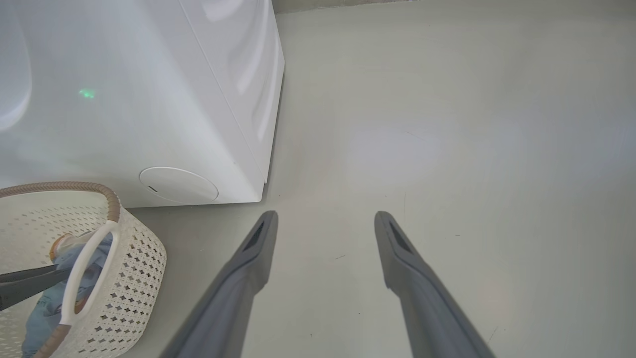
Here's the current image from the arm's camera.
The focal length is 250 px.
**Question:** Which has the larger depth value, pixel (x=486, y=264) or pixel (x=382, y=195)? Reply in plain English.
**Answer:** Pixel (x=382, y=195) is further.

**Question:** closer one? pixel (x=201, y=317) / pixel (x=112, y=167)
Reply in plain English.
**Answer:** Should be pixel (x=201, y=317).

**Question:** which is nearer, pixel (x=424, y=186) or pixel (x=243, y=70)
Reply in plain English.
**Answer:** That's pixel (x=243, y=70).

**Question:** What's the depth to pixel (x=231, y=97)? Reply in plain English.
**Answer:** Pixel (x=231, y=97) sits about 30.3 cm away.

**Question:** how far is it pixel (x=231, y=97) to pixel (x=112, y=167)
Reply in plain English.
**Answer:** I'd say 18.9 cm.

